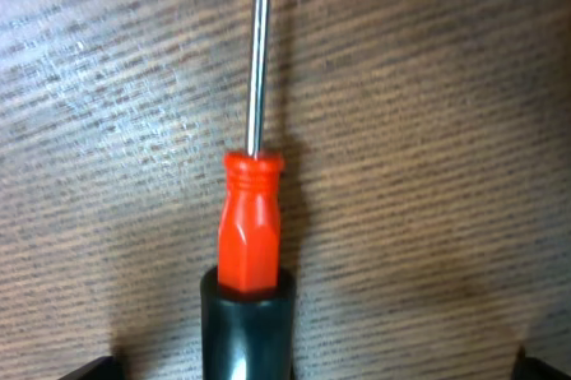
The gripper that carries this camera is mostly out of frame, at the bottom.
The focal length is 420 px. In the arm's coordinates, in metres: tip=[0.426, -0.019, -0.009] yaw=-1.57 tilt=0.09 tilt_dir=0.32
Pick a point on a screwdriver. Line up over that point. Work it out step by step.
Screwdriver: pixel (246, 287)
Spot straight below the gripper: (317, 367)
Gap right in the picture: about -0.012 m
Gap up in the picture: about 0.029 m
Picture right, in the arm's axes = (cos(yaw), sin(yaw)) = (cos(-1.57), sin(-1.57)) = (0.001, -1.000)
Picture up, in the arm's axes = (-sin(yaw), cos(yaw)) = (1.000, 0.001)
Move = gap right * picture right + gap up * picture up = -0.012 * (0.001, -1.000) + 0.029 * (1.000, 0.001) = (0.029, 0.012) m
Target = tip + move = (0.426, -0.019) + (0.029, 0.012) = (0.455, -0.007) m
Distance to move = sqrt(0.029^2 + 0.012^2) = 0.031 m
Lined up before the move (within 0.02 m)? 0.031 >= 0.02, so no
